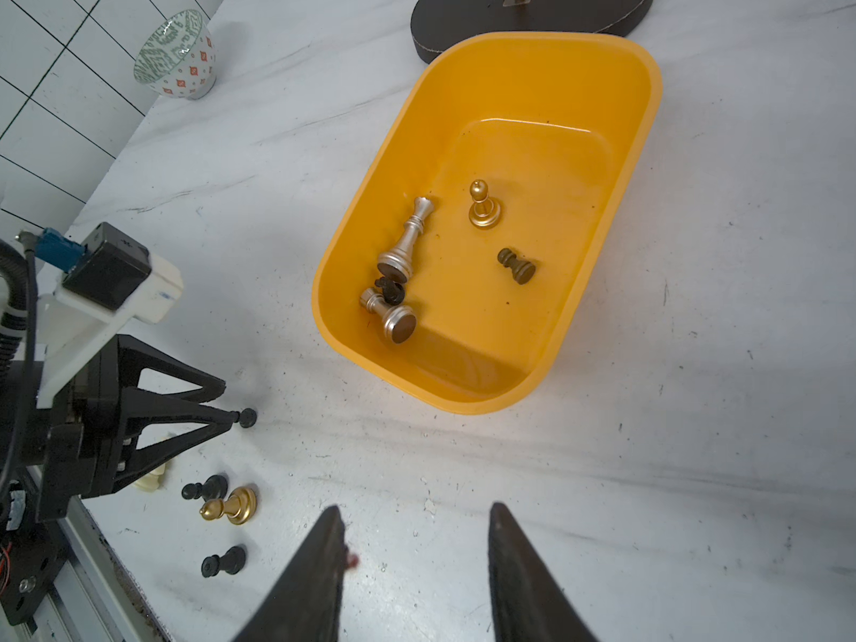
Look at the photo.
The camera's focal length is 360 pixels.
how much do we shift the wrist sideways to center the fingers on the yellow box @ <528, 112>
Should be 9.2 cm right.
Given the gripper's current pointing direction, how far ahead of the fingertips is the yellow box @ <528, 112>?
About 27.2 cm.
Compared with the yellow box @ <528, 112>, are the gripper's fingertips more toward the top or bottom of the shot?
The gripper's fingertips are nearer the bottom of the shot than the yellow box @ <528, 112>.
